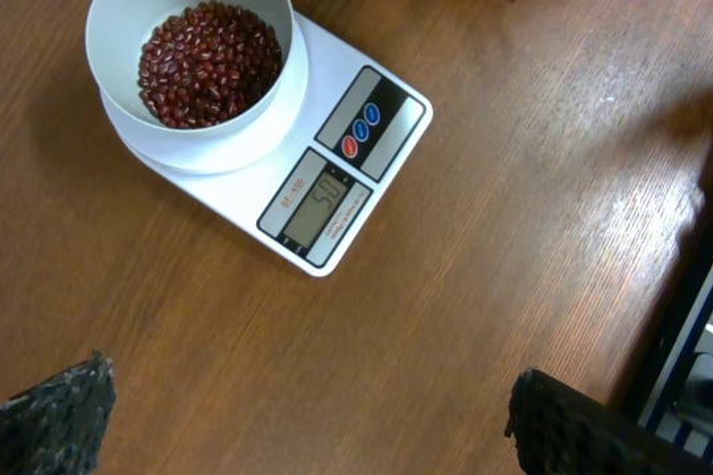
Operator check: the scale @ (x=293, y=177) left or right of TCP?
Left.
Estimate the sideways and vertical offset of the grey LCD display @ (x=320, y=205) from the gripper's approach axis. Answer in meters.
Right by 0.001 meters, then down by 0.039 meters.
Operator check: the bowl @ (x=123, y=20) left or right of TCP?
Left.
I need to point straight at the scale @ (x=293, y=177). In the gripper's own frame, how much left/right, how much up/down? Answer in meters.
Left by 0.017 meters, then down by 0.021 meters.
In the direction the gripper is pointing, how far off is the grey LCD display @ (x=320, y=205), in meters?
0.209 meters.
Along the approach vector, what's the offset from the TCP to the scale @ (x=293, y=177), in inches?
8.5 inches.
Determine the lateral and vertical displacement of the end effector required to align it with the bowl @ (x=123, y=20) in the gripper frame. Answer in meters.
Left by 0.124 meters, then up by 0.078 meters.
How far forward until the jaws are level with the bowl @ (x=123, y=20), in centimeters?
23.2 centimeters.
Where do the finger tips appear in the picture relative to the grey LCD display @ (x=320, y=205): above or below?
Below.
